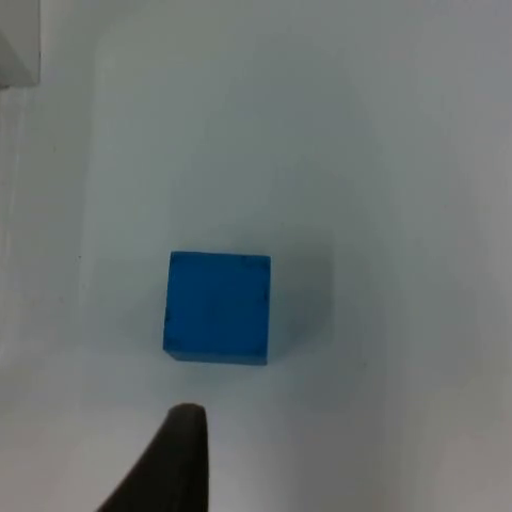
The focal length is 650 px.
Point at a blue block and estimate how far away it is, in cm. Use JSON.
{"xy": [218, 292], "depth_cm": 31.3}
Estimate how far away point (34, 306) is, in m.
0.37
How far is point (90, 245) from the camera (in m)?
0.38
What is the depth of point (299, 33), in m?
0.41
